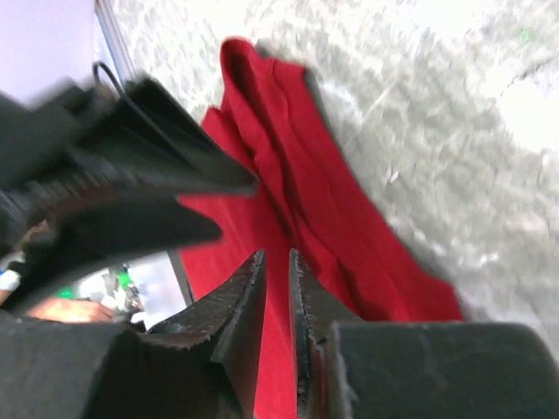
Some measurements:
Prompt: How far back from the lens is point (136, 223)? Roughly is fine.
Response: Approx. 22 centimetres

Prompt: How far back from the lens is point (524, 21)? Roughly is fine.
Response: Approx. 12 centimetres

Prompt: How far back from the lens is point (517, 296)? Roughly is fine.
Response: Approx. 14 centimetres

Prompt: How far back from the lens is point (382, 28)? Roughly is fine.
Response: Approx. 17 centimetres

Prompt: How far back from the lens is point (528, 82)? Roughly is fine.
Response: Approx. 13 centimetres

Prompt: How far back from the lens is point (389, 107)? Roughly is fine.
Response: Approx. 18 centimetres

